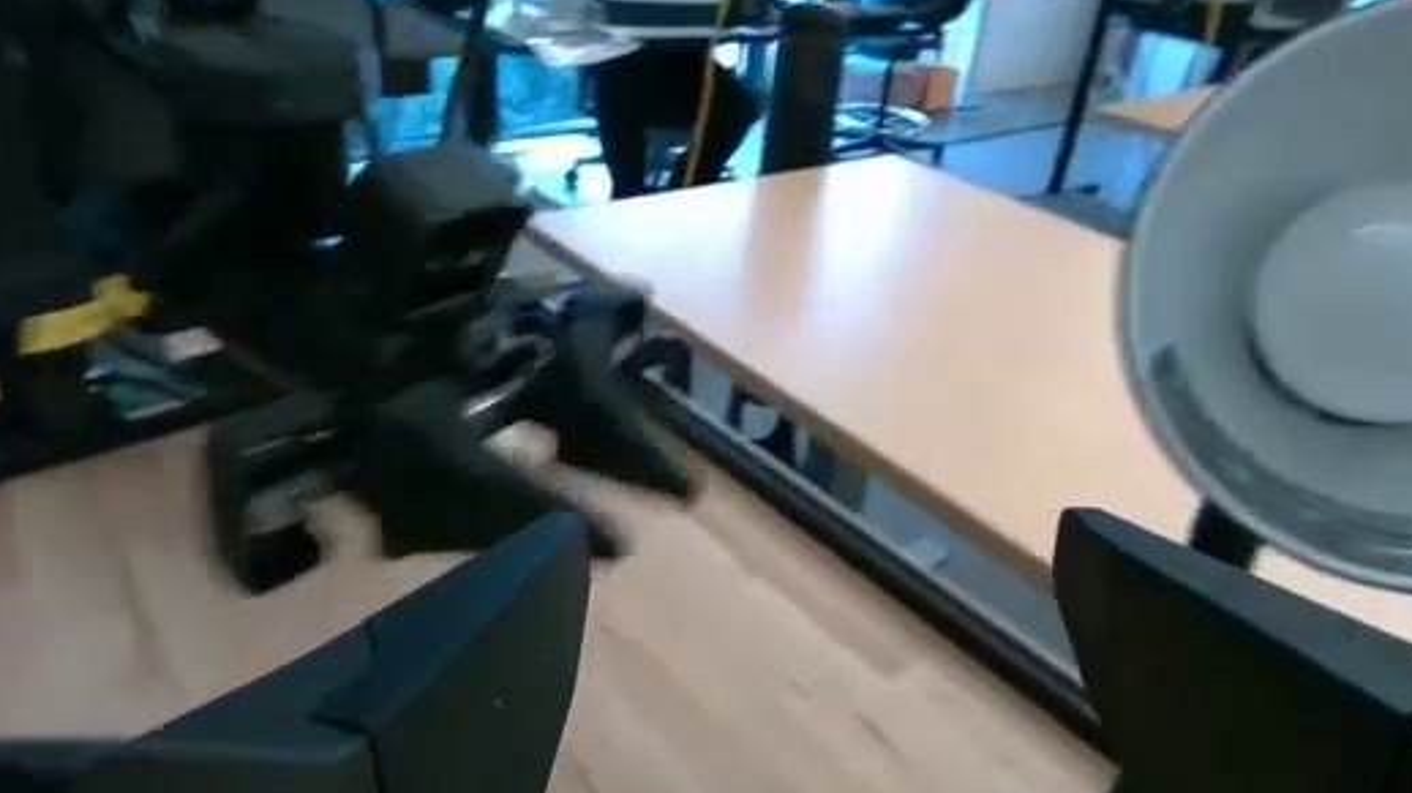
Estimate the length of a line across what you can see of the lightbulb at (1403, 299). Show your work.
Real size ≈ 5.4 cm
Edges: (1403, 183), (1403, 423)
Apparent size = 423 - 183 = 240 px
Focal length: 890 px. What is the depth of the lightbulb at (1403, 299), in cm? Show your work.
Distance = focal length × real size / apparent size = 890 × 5.4 / 240 = 20.0 cm
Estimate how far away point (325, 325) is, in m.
0.30
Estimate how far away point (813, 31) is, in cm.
142.8
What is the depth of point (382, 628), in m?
0.07
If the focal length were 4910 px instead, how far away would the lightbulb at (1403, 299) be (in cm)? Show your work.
Distance = focal length × real size / apparent size = 4910 × 5.4 / 240 = 110.5 cm
